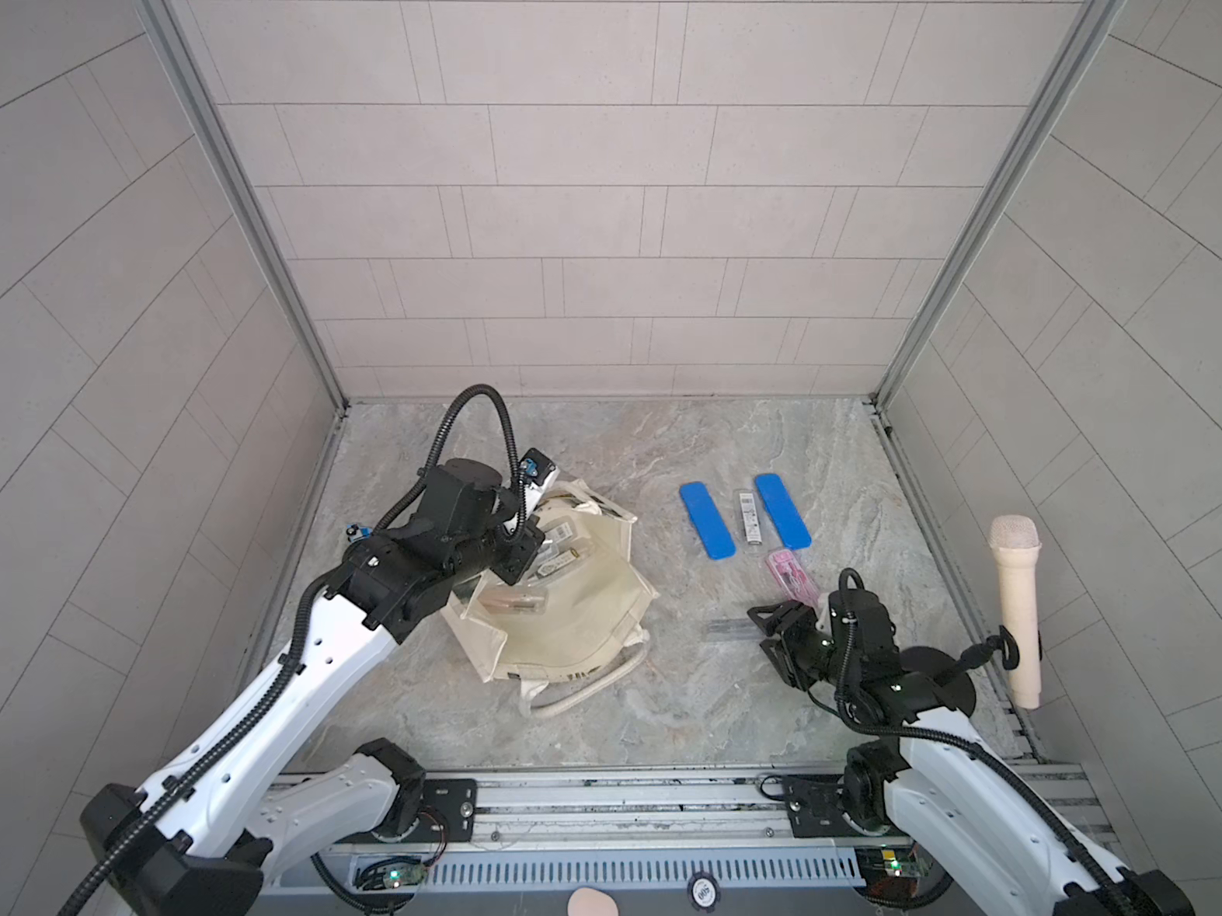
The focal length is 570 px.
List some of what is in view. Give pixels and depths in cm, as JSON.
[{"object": "clear case with pink compass", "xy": [497, 600], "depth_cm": 88.2}, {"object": "cream canvas tote bag", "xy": [572, 629], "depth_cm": 83.2}, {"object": "round black white button", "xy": [701, 889], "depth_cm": 68.0}]
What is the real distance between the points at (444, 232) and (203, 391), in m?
0.44
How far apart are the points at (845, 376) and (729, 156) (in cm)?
55.4
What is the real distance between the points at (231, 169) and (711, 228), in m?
0.75
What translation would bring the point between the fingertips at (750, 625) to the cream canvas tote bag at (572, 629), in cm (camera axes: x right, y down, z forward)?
-26.4, 0.0, -1.9
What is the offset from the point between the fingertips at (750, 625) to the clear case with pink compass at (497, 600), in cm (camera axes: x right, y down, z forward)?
-38.2, -2.8, 3.2
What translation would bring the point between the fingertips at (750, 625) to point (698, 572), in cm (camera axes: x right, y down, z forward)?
-5.7, -5.6, 10.6
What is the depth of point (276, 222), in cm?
94.0
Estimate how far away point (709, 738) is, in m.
0.80
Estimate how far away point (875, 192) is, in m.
0.92
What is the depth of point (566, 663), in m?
0.76
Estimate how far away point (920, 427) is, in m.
1.12
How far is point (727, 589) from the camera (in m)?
0.94
